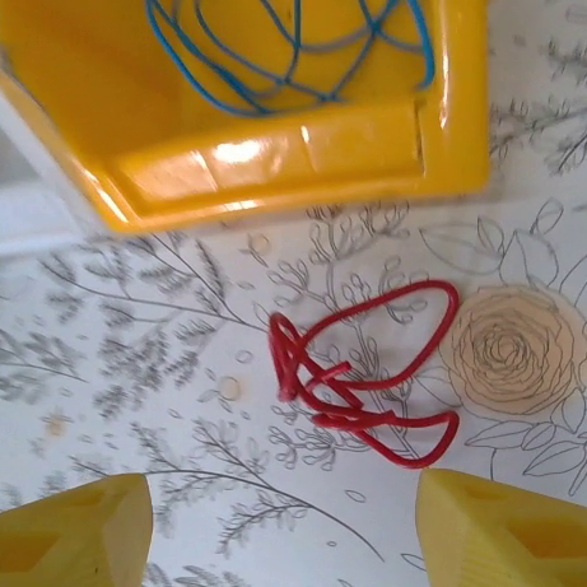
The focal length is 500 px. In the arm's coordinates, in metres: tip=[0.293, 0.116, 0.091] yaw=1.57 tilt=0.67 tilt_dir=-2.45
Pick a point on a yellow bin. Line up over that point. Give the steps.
Yellow bin: pixel (287, 153)
Spot straight below the gripper: (377, 431)
Error right in the image ≈ -0.014 m
Error up in the image ≈ 0.079 m
Image right, in the arm's axes = (cos(yaw), sin(yaw)) = (cos(1.57), sin(1.57)) = (0.001, 1.000)
Image up, in the arm's axes = (-sin(yaw), cos(yaw)) = (-1.000, 0.001)
Move = error right * image right + error up * image up = -0.014 * (0.001, 1.000) + 0.079 * (-1.000, 0.001) = (-0.079, -0.014) m
Goal = tip + move = (0.293, 0.116) + (-0.079, -0.014) = (0.214, 0.102) m
Distance to move = sqrt((-0.079)^2 + (-0.014)^2) = 0.080 m
Lined up before moving (within 0.02 m)? 0.080 >= 0.02, so no
